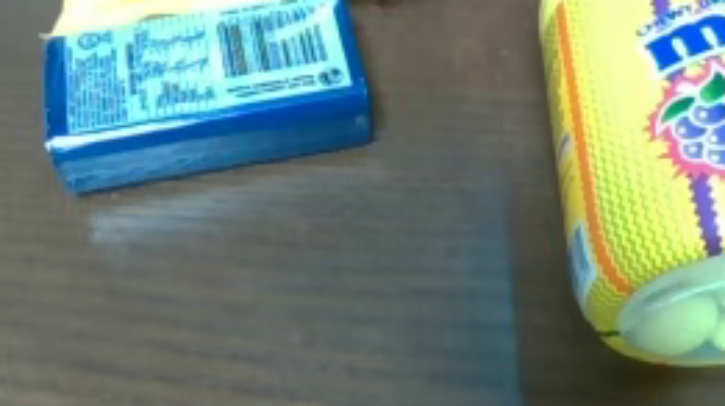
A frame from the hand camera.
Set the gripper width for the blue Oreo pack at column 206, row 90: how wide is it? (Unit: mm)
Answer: approx. 39 mm
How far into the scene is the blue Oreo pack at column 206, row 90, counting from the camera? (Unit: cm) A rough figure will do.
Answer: approx. 21 cm
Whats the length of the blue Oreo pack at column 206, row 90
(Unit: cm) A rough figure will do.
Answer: approx. 8 cm
